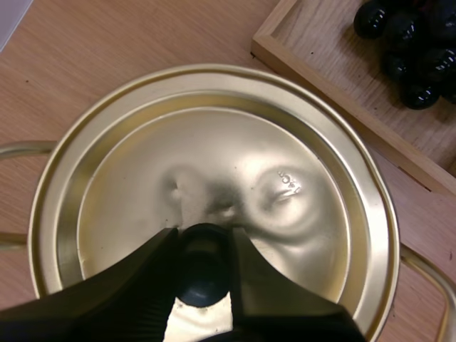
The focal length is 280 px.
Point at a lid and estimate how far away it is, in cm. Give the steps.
Position in the image: (226, 146)
Edge pixels: (45, 169), (394, 214)
Apparent span = √((394 − 45)² + (214 − 169)²) = 352 px
True span ≈ 15.8 cm
Distance = focal length × true span ÷ apparent span = 280 × 15.8 ÷ 352 = 12.6 cm
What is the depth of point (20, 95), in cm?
20.2
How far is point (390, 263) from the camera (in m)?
0.121
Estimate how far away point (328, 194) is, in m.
0.125
